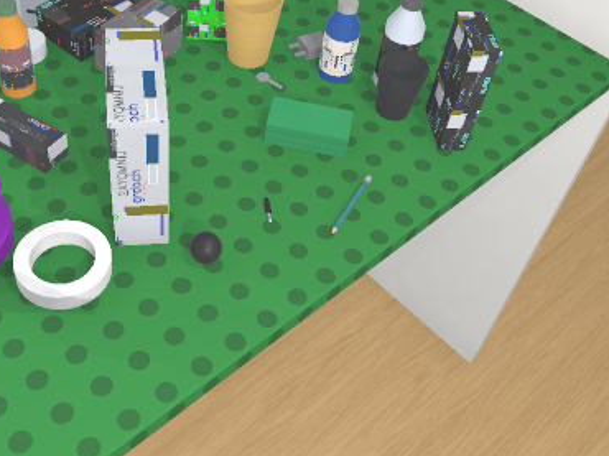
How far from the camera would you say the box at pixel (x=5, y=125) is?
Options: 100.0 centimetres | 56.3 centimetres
100.0 centimetres
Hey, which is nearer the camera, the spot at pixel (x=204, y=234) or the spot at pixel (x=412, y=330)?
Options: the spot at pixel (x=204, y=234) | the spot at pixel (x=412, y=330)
the spot at pixel (x=204, y=234)
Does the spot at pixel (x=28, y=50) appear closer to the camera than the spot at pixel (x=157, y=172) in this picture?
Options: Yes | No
No
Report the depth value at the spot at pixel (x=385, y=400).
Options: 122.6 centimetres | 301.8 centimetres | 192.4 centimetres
192.4 centimetres
